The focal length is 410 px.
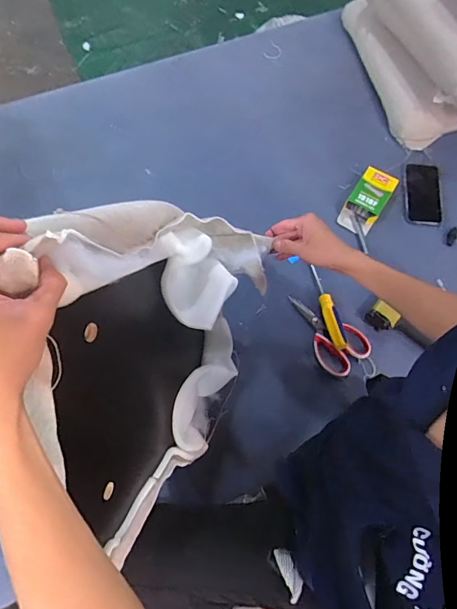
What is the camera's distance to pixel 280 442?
731 millimetres

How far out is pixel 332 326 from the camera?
2.636 feet

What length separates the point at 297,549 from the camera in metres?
0.547

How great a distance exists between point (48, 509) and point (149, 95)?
39.77 inches

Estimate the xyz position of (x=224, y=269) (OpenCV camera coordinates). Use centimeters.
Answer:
(-0.5, -5.0, 59.7)

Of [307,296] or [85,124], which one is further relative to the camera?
[85,124]

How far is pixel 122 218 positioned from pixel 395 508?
0.369 meters

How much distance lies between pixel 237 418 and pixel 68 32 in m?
2.519

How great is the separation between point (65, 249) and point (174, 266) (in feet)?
0.741

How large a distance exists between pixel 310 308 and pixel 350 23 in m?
0.765

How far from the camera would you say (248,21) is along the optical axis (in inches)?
86.64

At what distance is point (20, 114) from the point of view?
1004 mm

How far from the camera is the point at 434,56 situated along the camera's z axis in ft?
2.806

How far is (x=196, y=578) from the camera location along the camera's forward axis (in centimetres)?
58.6

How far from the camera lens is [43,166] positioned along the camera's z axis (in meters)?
1.000

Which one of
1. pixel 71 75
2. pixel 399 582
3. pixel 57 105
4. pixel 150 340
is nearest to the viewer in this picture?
pixel 399 582

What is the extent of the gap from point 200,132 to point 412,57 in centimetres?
50.6

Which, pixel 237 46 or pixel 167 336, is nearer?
pixel 167 336

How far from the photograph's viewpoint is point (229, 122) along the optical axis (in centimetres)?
107.0

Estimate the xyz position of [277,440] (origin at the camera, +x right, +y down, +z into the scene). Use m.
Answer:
(0.088, 0.243, 0.734)

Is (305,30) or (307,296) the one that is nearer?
(307,296)

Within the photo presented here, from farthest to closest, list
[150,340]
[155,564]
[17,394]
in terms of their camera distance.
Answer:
[150,340], [155,564], [17,394]

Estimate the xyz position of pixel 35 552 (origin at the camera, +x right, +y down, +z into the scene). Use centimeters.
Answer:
(-12.5, 16.2, 26.9)
